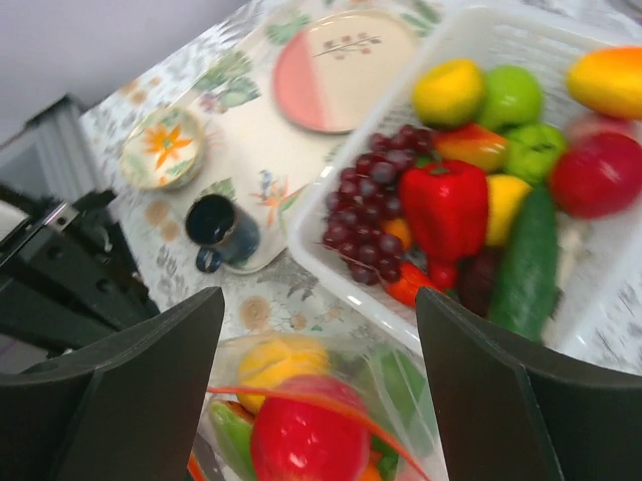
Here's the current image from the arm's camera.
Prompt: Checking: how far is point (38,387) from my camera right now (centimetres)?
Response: around 5.4 centimeters

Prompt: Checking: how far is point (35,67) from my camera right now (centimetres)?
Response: around 61.9 centimeters

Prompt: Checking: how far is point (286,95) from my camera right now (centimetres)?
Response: around 54.9 centimeters

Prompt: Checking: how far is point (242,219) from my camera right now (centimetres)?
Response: around 43.7 centimeters

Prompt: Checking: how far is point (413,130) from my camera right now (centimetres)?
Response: around 39.8 centimeters

